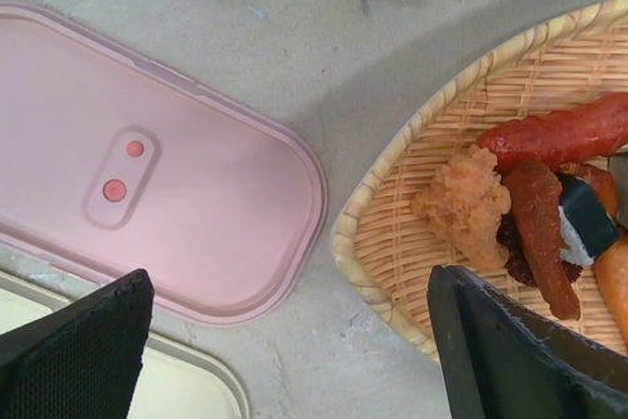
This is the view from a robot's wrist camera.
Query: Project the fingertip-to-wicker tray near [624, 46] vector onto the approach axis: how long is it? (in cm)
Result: 15.1cm from the fingertips.
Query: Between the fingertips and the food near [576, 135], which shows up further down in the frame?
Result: The fingertips are further down in the frame.
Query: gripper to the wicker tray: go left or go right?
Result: Right, judging by the image.
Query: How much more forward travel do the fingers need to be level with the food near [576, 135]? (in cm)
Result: 11.0cm in the pointing direction.
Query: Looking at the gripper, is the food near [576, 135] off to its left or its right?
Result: Pretty sure it's right.
